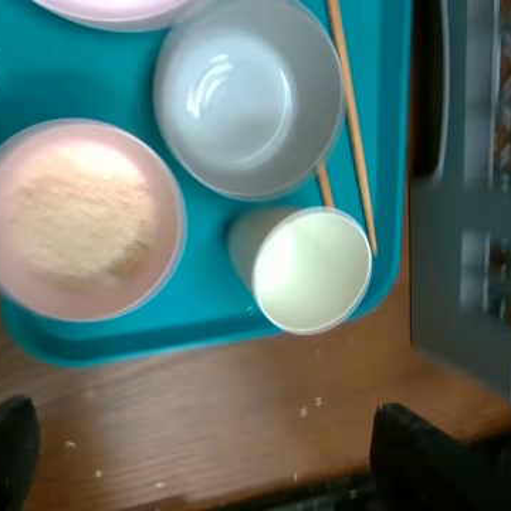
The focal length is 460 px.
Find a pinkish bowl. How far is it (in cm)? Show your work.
Position in the image: (58, 303)
Endpoints: (77, 119), (77, 321)
Size in pixels = 321 - 119 = 202 px
True size: about 12.0 cm
Depth = focal length * true size / size in pixels = 460 * 12.0 / 202 = 27.3 cm
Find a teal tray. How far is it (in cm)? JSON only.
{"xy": [43, 70], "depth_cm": 28.8}
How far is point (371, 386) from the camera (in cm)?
42.1
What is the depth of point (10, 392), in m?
0.336
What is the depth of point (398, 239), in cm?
36.9
